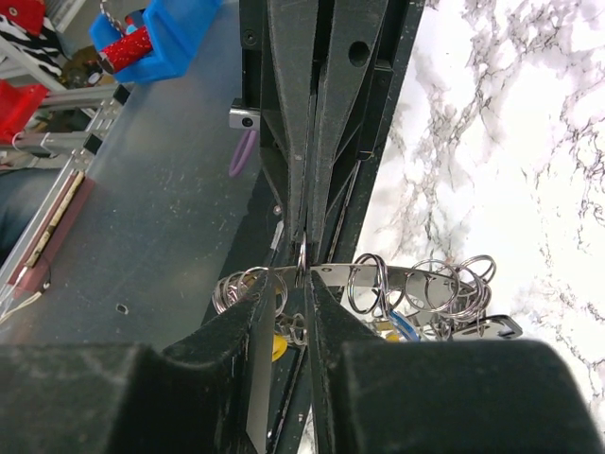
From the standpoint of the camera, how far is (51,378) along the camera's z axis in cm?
3.2

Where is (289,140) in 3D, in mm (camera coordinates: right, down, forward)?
(-6, -33, 139)

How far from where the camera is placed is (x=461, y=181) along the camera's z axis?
37.1 cm

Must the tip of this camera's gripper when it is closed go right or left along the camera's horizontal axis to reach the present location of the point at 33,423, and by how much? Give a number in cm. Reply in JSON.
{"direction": "left", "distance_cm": 1.6}

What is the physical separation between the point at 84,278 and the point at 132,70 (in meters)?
0.37

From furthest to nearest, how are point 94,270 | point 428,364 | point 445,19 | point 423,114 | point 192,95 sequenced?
point 192,95, point 94,270, point 445,19, point 423,114, point 428,364

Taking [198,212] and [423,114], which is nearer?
[423,114]

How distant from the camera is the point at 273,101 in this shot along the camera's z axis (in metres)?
0.17

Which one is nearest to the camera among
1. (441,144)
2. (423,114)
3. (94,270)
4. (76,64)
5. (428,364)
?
(428,364)

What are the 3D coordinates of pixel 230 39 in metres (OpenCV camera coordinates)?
(-0.135, -0.342, 0.664)

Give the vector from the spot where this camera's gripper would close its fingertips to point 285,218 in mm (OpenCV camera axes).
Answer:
(-2, -24, 11)

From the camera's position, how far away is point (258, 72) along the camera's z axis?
7.17 inches

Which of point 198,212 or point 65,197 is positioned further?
point 65,197

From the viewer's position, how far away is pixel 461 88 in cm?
42.0

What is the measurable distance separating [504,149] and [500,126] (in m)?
0.03

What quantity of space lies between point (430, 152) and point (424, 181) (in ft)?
0.12

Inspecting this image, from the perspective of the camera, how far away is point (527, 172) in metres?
0.35

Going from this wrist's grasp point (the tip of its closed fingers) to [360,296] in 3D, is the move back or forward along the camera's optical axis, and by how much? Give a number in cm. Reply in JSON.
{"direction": "forward", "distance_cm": 20.5}

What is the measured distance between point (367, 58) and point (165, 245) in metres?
0.42

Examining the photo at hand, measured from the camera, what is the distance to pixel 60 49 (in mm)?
1646

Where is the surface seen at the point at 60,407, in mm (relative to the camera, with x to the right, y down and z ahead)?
(-21, 15, 31)

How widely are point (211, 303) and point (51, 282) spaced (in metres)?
0.31

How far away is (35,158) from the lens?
2.683 ft

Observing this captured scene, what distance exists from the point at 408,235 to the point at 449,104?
0.17 metres

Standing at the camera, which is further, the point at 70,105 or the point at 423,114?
the point at 70,105

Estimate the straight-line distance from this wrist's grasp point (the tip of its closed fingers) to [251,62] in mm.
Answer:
105

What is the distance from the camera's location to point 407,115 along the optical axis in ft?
1.42
